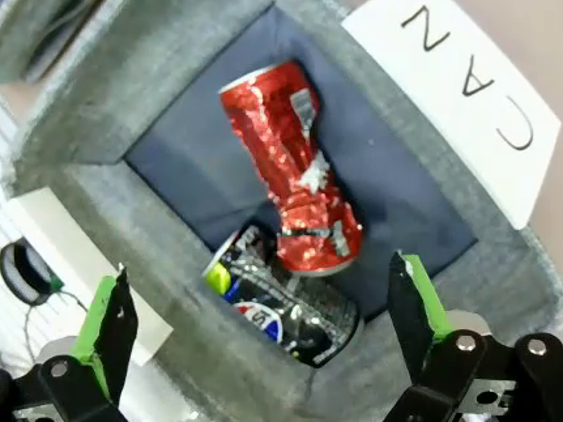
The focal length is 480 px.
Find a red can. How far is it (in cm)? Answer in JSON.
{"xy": [272, 105], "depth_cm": 26.1}
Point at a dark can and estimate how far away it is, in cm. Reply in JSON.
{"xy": [303, 314], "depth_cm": 29.6}
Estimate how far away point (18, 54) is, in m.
0.297
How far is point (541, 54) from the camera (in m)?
0.257
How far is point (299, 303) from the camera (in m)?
0.296
